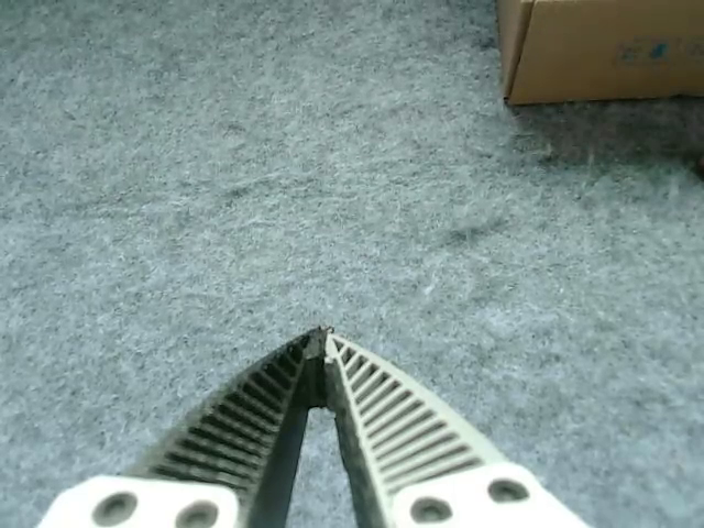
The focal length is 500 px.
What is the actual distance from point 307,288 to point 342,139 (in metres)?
0.067

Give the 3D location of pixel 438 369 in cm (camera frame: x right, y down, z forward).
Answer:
(3.0, 3.6, 16.9)

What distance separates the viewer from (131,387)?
0.601ft

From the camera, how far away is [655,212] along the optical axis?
0.179 metres

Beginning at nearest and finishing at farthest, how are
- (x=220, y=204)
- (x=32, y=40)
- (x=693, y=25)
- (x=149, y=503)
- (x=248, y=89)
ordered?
(x=149, y=503) → (x=693, y=25) → (x=220, y=204) → (x=248, y=89) → (x=32, y=40)

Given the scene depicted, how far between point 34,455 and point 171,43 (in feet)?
0.627

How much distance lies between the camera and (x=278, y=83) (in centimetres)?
22.6

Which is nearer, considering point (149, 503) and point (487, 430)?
point (149, 503)

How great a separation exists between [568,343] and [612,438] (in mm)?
31

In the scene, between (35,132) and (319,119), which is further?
(35,132)

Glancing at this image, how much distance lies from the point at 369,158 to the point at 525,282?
7.9 centimetres

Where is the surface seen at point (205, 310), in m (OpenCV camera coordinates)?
(-0.056, 0.018, 0.190)

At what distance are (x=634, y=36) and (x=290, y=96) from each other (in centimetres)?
13.4

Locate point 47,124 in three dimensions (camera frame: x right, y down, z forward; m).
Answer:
(-0.145, -0.066, 0.237)

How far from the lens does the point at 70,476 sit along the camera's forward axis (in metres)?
0.174

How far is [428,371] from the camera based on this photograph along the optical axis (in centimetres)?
17.0

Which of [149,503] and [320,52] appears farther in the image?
[320,52]

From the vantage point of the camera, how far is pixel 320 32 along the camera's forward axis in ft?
0.765

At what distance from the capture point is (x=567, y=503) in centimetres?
15.0

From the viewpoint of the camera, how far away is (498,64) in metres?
0.212

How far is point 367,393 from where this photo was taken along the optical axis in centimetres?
10.2

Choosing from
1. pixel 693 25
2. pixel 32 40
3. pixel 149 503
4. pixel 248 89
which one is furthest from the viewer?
pixel 32 40

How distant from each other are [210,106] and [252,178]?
46mm
